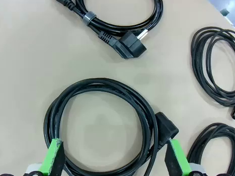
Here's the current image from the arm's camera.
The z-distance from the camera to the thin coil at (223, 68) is 315 mm.
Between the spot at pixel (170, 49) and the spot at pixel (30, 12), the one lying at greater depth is the spot at pixel (170, 49).
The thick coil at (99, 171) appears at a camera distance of 239 mm.
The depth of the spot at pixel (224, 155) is 288 mm.
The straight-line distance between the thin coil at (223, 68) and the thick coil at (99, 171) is 289 mm.
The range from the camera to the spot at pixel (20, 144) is 222 mm.
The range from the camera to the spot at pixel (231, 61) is 324 mm.
